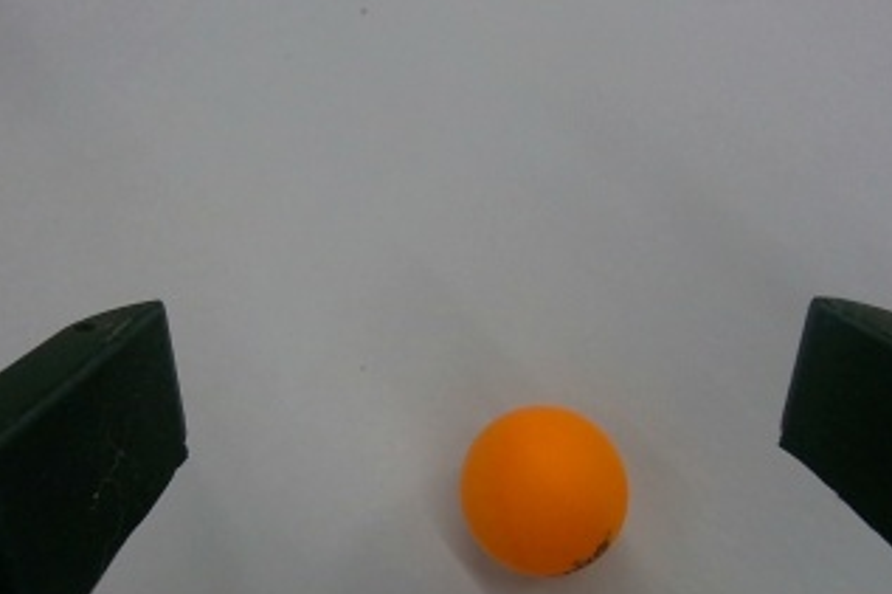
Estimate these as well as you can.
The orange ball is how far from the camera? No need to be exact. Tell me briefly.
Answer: The orange ball sits 131 mm from the camera.
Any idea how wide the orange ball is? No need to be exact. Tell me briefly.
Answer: From the image, the width of the orange ball is estimated at 36 mm.
